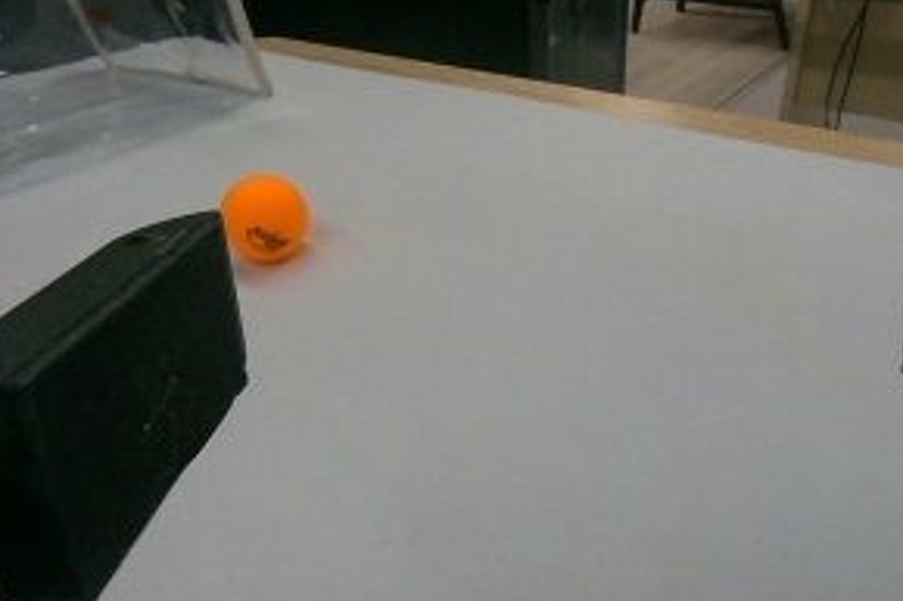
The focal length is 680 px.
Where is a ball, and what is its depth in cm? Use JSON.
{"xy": [266, 216], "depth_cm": 30.2}
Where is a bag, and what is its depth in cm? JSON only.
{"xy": [38, 45], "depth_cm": 49.5}
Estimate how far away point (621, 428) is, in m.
0.22
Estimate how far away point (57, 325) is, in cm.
6.1
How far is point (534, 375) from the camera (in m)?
0.25
